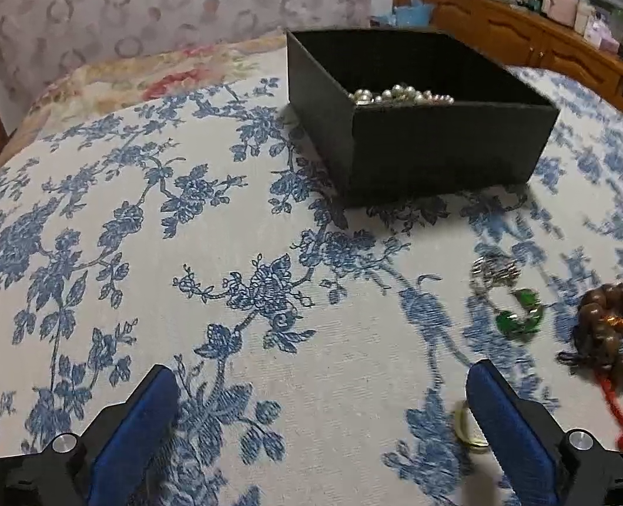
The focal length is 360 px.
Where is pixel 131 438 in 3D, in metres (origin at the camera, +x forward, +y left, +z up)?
(0.077, 0.047, -0.048)

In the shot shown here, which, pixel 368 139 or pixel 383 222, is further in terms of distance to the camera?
pixel 383 222

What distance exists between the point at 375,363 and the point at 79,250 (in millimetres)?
154

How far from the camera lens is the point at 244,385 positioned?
0.397ft

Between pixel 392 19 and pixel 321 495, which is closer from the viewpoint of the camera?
pixel 321 495

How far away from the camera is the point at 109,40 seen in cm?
146.4

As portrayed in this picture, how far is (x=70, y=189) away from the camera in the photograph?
19.5 centimetres

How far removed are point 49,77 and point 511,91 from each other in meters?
2.19

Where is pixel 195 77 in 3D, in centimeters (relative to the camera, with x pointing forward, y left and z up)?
(98.4, 36.0, 54.2)

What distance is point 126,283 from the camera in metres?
0.15

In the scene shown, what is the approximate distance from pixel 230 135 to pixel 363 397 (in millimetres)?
180

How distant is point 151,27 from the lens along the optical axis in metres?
1.52

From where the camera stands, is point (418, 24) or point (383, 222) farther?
point (418, 24)

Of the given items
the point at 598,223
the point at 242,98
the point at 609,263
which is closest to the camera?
the point at 609,263

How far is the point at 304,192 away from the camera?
18.7 centimetres

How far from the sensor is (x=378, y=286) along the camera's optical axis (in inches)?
5.86

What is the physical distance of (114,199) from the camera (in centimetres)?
18.6

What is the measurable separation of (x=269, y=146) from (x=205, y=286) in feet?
0.35

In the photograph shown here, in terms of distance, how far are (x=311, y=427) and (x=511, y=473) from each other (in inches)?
2.61

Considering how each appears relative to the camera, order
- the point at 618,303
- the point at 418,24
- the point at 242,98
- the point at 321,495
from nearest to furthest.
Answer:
the point at 321,495 → the point at 618,303 → the point at 242,98 → the point at 418,24

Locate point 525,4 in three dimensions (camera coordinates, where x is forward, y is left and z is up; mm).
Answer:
(1253, -1055, 1264)

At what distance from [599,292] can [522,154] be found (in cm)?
9.0

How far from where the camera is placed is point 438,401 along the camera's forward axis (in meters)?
0.12
